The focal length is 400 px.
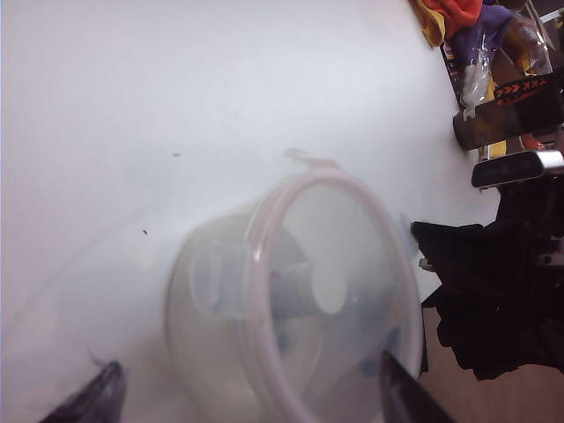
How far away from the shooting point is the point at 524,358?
134.5cm

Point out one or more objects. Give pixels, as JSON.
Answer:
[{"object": "lid", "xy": [265, 263]}]

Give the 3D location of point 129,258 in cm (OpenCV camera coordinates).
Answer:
(-8.8, 2.5, 22.1)

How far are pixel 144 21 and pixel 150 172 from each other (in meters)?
0.10

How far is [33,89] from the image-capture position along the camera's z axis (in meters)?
0.20

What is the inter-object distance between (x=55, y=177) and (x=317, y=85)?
0.27 m

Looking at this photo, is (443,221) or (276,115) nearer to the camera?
(276,115)

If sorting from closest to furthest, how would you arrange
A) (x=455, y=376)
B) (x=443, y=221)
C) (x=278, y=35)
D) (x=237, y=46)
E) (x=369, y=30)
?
(x=237, y=46) < (x=278, y=35) < (x=369, y=30) < (x=443, y=221) < (x=455, y=376)

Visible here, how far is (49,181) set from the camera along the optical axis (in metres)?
0.20

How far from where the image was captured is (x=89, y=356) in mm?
195

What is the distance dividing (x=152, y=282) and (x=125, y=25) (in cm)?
15.9

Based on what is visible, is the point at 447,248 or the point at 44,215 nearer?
the point at 44,215

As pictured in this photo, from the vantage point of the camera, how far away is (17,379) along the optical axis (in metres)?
0.17

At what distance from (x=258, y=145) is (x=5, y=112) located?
0.553 ft

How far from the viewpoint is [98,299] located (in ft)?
0.67

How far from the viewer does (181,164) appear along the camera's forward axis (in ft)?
0.85

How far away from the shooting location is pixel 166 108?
0.26 metres

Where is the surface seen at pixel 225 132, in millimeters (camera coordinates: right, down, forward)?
(-47, -59, 294)
